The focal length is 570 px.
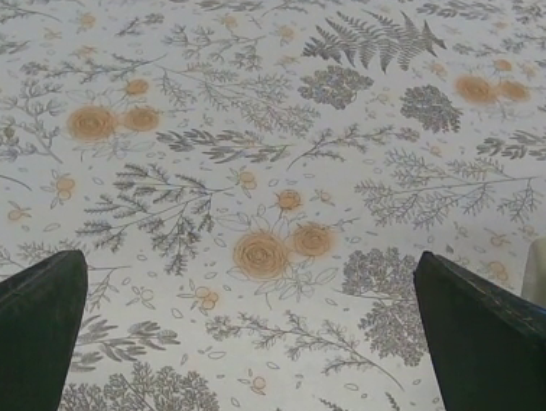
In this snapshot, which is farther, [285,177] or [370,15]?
[370,15]

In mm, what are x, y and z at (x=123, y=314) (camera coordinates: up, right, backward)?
(-71, -98, -368)

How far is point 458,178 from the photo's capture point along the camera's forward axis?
47.8 cm

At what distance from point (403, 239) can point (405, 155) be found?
0.087m

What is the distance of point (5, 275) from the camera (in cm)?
37.3

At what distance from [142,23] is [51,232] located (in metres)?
0.247

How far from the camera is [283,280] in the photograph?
15.73 inches

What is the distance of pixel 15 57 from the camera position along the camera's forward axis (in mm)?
497

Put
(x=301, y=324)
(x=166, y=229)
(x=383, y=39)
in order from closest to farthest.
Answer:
1. (x=301, y=324)
2. (x=166, y=229)
3. (x=383, y=39)

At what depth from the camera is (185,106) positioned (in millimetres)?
487

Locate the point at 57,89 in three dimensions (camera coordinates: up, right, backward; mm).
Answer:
(100, -186, -480)

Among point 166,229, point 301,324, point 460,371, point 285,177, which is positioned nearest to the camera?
point 460,371

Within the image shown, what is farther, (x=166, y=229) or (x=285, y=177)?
(x=285, y=177)

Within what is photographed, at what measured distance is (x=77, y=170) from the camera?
0.432 m

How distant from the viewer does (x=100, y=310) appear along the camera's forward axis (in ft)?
1.208

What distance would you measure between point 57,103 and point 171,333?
0.755 feet

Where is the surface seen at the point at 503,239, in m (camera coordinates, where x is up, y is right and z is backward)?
(-0.026, 0.180, -0.446)

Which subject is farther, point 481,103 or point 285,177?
point 481,103

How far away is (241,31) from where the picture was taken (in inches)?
22.00

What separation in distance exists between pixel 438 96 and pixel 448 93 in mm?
11

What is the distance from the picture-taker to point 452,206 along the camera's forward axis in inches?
18.11

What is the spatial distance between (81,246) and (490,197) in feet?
1.064
